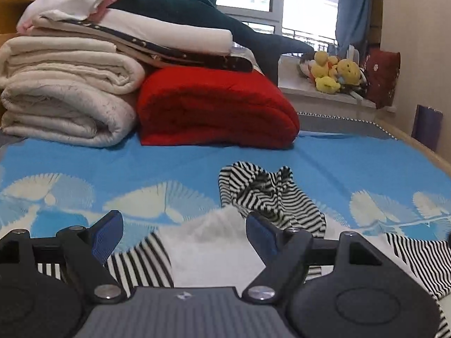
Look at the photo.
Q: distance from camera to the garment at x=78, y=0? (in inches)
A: It's about 29.9 in away.
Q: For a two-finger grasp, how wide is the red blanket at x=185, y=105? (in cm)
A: That'd be about 24.9 cm.
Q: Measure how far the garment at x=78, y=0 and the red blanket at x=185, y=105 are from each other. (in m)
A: It comes to 0.551 m.
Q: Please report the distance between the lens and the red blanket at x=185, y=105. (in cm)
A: It's about 82.0 cm away.
